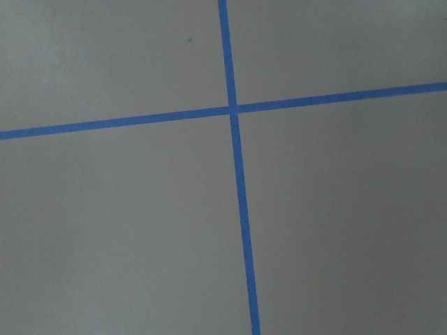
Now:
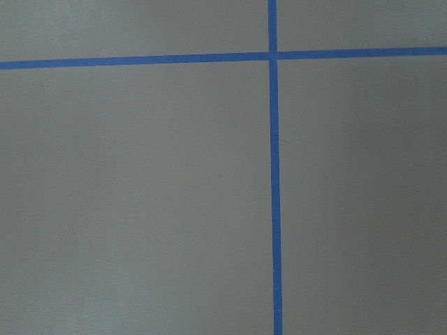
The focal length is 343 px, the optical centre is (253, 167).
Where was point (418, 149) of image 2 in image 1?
[385, 191]
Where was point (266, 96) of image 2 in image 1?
[229, 151]
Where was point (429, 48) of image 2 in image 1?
[388, 89]
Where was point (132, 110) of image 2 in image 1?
[97, 175]
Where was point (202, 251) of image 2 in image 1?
[179, 313]
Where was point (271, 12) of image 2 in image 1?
[228, 65]
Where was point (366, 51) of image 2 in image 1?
[325, 97]
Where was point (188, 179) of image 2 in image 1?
[159, 241]
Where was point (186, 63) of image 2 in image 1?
[148, 123]
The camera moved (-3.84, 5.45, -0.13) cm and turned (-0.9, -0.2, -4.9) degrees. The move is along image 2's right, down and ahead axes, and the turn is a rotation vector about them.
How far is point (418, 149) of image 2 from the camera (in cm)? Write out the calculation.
Same point in image 1: (385, 191)
Lens distortion: small
Corrected for the turn = (385, 191) rotated by (0.9, 0.2, 4.9) degrees = (384, 197)
Shift in y = 197 - 149 = 48 px
Pixels from centre = 197 - 167 = 30 px
Depth = (focal length * move down - pixels from centre * move ahead) / shift = (343 * 5.45 - 30 * (-0.13)) / 48 = (1869.35 - (-3.9)) / 48 = 1873.25 / 48 = 39.0 cm
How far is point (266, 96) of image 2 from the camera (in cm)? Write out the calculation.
Same point in image 1: (229, 151)
Lens distortion: small
Corrected for the turn = (229, 151) rotated by (0.9, 0.2, 4.9) degrees = (232, 144)
Shift in y = 144 - 96 = 48 px
Pixels from centre = 144 - 167 = -23 px
Depth = (focal length * move down - pixels from centre * move ahead) / shift = (343 * 5.45 - (-23) * (-0.13)) / 48 = (1869.35 - 2.99) / 48 = 1866.36 / 48 = 38.9 cm
